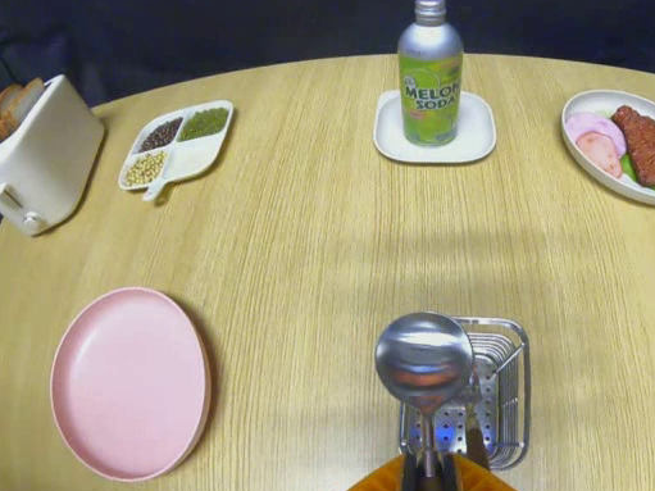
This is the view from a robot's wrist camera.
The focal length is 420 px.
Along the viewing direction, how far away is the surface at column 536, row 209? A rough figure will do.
Around 37 centimeters.

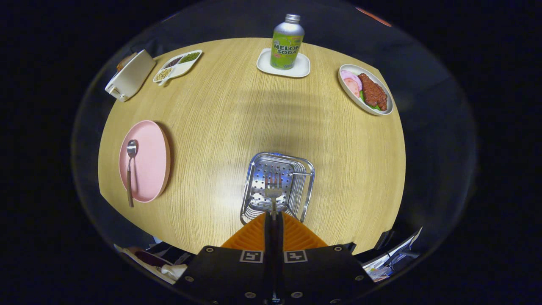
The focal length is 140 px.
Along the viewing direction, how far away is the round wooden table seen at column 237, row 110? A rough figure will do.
Around 26 centimeters.

